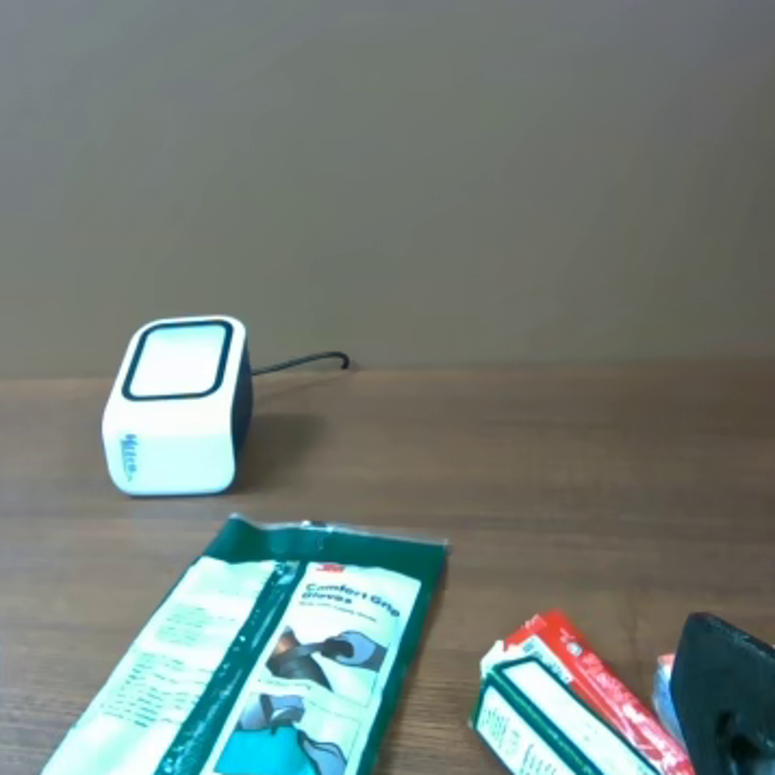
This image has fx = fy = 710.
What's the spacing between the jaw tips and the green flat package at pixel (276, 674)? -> Measured from the fingertips, the green flat package at pixel (276, 674) is 232 millimetres away.
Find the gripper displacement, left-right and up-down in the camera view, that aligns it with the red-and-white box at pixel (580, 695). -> For a straight-on approach to the red-and-white box at pixel (580, 695), shift the end effector 96 millimetres right and 154 millimetres down.
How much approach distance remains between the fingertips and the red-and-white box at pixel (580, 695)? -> In the gripper's forward direction, the gap from the tips to the red-and-white box at pixel (580, 695) measures 130 millimetres.
